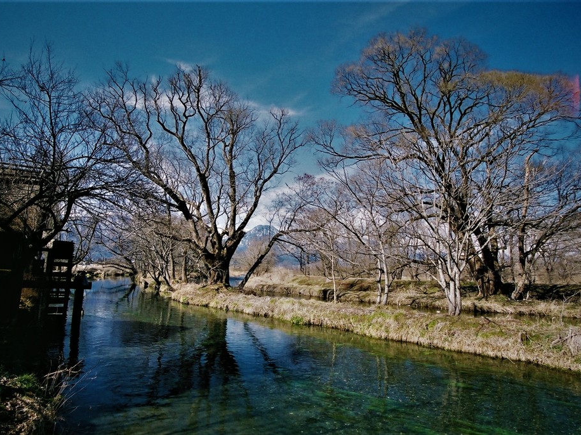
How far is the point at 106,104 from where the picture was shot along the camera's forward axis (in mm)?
17068

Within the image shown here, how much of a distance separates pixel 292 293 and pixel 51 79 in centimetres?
2938

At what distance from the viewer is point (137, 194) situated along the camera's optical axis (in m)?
9.43

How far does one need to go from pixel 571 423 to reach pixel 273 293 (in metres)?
30.7

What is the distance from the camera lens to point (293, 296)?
34128 millimetres

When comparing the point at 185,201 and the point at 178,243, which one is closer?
the point at 185,201

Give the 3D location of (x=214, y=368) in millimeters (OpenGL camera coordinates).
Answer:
(-2011, -4013, -10013)

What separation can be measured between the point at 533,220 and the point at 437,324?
6.00 metres

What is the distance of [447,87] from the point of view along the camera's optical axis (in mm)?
20048

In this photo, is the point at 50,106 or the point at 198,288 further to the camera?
the point at 198,288

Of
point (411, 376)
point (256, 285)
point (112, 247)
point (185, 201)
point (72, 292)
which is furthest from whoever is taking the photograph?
point (256, 285)

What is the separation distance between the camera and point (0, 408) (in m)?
5.38

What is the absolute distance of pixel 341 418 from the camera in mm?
6906

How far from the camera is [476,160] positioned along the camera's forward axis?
632 inches

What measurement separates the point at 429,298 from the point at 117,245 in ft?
66.8

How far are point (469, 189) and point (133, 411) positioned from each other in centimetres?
1349

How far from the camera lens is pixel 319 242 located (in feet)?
78.4

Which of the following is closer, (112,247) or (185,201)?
(112,247)

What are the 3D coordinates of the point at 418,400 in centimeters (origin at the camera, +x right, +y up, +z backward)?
(271, -387, -801)

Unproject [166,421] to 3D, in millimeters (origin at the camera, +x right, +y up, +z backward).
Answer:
(-2111, -3481, -6406)

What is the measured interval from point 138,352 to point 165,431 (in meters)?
5.86

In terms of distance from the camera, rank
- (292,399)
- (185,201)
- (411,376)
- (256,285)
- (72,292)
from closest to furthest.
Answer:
(292,399) → (411,376) → (185,201) → (72,292) → (256,285)

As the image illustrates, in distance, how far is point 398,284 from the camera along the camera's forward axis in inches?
1260
